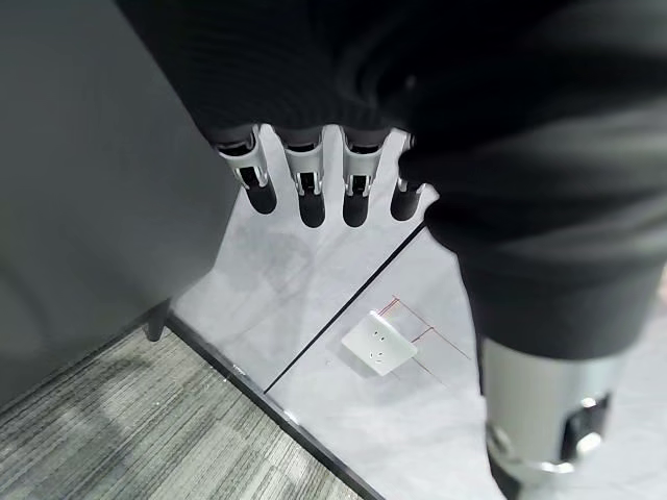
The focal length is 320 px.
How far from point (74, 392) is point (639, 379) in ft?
2.555

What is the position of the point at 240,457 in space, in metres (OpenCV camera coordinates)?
(-0.184, 0.351, 0.603)

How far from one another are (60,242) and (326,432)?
0.549m

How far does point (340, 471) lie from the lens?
654 millimetres

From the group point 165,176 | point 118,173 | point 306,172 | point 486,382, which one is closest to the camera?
point 486,382

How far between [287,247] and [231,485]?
0.447m

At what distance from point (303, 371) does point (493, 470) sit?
490mm

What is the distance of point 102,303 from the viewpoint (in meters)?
0.315

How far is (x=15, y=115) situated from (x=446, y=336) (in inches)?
15.90

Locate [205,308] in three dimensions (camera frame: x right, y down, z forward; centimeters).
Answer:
(-24.9, 7.4, 60.3)

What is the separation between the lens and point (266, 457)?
62.4 cm

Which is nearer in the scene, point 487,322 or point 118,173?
point 487,322

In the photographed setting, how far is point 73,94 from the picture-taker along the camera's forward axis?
0.485 ft

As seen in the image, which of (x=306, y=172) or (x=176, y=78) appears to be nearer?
(x=176, y=78)

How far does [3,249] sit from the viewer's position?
0.177 metres

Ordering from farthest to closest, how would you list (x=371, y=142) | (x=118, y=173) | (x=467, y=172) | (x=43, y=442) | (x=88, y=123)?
(x=43, y=442)
(x=118, y=173)
(x=88, y=123)
(x=371, y=142)
(x=467, y=172)

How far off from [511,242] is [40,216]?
0.774 ft

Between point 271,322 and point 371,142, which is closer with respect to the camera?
point 371,142

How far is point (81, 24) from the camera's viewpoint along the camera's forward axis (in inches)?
5.11

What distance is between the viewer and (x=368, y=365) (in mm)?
483

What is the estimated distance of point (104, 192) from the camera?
0.210 m

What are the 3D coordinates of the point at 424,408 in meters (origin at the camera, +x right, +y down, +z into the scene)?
(0.124, 0.204, 0.472)

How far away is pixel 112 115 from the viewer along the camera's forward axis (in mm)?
173
